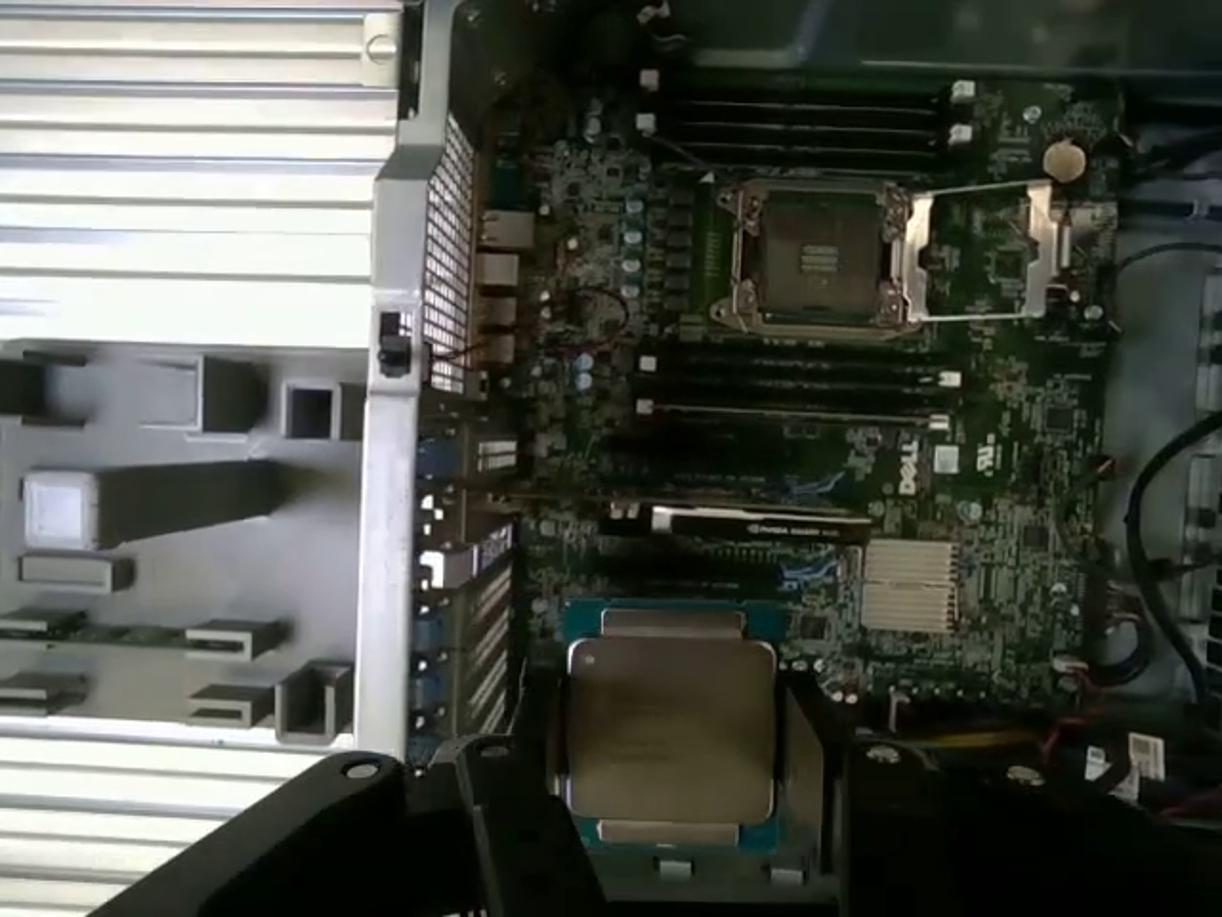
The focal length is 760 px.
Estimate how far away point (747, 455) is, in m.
0.376
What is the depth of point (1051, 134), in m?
0.365
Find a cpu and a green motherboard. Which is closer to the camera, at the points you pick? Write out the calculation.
Cpu: pixel (667, 736), depth ≈ 15.6 cm
Green motherboard: pixel (955, 572), depth ≈ 37.1 cm
Compare the depths: 15.6 < 37.1
Closer to the camera: cpu
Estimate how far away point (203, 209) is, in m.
0.408
